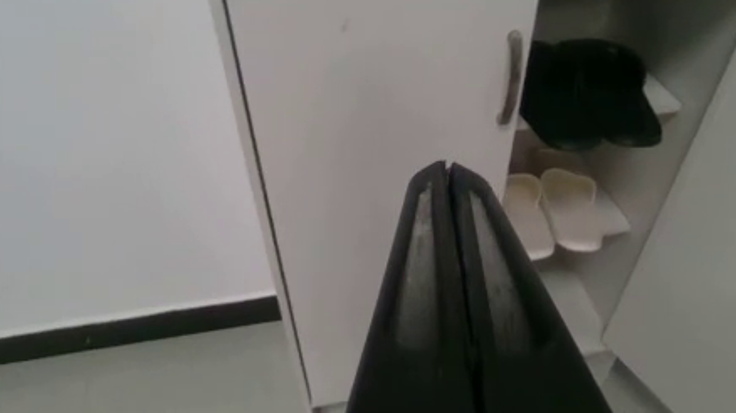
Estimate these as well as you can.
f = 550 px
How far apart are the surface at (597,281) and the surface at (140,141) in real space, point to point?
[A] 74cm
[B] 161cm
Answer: [A]
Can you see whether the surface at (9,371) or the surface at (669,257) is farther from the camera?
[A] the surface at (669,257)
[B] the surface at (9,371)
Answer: [B]
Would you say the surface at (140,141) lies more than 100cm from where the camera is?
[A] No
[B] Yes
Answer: [A]
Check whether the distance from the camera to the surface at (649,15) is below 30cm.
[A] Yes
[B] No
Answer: [B]
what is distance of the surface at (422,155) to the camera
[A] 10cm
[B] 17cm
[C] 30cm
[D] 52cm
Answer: [D]
